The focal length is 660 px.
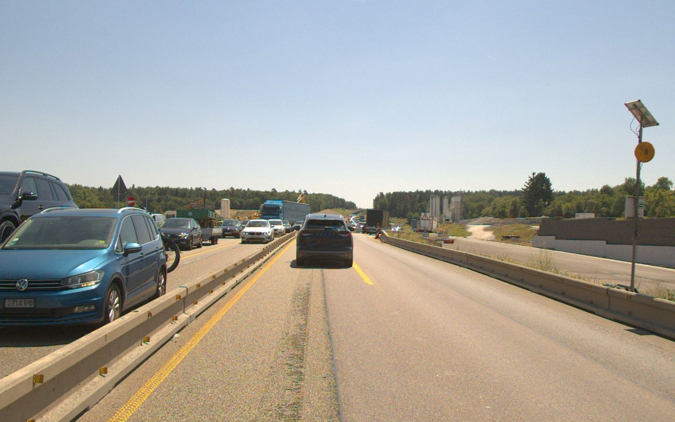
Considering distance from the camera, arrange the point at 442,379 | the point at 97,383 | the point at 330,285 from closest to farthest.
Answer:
the point at 97,383 < the point at 442,379 < the point at 330,285

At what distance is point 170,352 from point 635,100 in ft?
29.7

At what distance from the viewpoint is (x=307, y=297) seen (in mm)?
12646

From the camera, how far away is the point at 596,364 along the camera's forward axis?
24.0 ft

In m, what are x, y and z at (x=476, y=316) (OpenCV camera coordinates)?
(2.29, 1.65, 10.88)

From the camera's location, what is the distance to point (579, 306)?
12.9m

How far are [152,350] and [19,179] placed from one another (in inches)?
318

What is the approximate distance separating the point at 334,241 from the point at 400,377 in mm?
13479

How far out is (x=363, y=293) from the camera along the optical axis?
1347 centimetres

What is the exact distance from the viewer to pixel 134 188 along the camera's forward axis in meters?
47.4

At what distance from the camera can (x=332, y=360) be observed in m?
7.04

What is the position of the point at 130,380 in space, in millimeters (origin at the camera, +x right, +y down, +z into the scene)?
(-1998, 1550, 6363)

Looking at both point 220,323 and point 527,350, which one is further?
point 220,323

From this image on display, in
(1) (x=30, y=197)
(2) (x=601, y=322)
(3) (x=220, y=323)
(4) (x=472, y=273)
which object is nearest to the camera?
(3) (x=220, y=323)

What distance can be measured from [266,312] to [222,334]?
187 centimetres

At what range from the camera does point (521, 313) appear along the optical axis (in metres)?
11.4

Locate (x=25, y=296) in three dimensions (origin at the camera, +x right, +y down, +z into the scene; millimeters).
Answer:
(-4031, 1046, 8545)

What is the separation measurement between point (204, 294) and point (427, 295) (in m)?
5.02

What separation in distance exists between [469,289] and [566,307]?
10.2 ft

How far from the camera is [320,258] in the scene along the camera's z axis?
65.4 ft

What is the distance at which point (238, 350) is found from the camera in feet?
24.6

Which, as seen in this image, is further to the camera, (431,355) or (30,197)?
(30,197)
